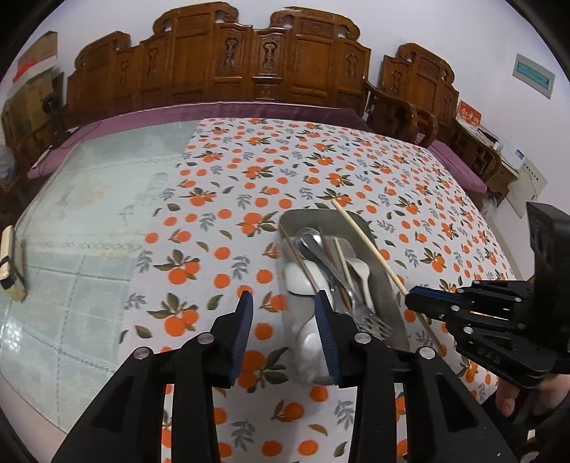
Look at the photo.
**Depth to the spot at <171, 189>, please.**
14 in

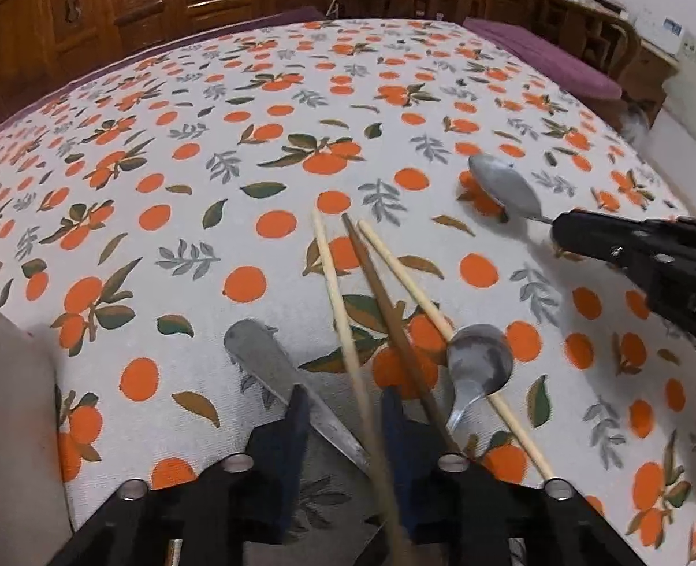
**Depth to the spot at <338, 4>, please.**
30 in

